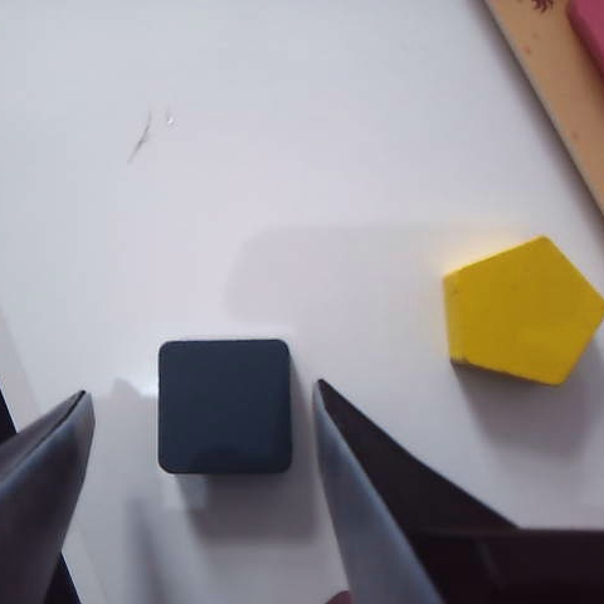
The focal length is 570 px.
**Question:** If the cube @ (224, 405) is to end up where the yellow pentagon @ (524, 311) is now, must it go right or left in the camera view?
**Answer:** Right.

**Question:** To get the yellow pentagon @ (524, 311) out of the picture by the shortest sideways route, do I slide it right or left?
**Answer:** Right.

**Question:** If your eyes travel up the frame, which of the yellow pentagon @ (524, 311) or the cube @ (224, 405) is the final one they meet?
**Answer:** The yellow pentagon.

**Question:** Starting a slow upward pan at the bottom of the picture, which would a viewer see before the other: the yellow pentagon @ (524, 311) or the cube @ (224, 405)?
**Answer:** The cube.

